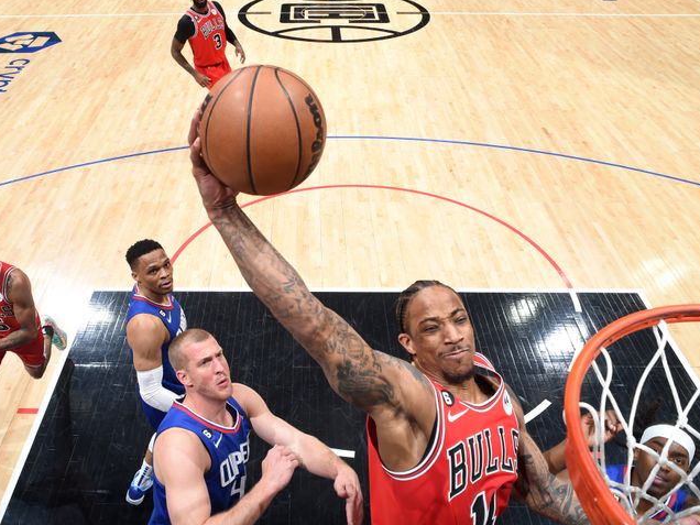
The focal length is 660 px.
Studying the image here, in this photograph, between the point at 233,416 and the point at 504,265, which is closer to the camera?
the point at 233,416

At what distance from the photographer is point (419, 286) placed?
238cm

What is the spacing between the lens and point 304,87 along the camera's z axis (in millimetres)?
2358

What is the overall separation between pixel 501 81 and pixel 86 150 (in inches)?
236

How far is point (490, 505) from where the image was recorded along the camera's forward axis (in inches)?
86.4

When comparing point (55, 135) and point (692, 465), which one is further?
point (55, 135)

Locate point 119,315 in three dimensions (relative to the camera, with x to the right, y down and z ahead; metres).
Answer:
(-1.93, 0.44, 5.52)

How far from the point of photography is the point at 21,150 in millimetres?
8025

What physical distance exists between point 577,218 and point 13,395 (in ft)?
18.0

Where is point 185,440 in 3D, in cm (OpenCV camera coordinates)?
(-68, 74, 273)

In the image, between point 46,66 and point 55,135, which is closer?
point 55,135

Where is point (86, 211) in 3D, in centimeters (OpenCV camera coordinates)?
(-277, -53, 694)

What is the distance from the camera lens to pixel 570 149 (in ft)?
27.1

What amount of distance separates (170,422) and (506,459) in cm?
145

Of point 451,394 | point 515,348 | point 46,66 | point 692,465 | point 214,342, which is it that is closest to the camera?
point 451,394

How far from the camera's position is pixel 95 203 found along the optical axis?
708cm

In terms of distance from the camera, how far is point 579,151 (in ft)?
27.0

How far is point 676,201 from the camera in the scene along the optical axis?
23.9 feet

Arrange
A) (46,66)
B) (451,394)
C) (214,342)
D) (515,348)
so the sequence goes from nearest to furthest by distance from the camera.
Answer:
(451,394) → (214,342) → (515,348) → (46,66)

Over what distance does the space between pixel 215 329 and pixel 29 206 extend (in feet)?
10.1

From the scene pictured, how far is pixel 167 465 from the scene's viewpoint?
265cm

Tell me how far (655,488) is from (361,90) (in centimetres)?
773

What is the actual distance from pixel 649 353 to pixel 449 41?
782 cm
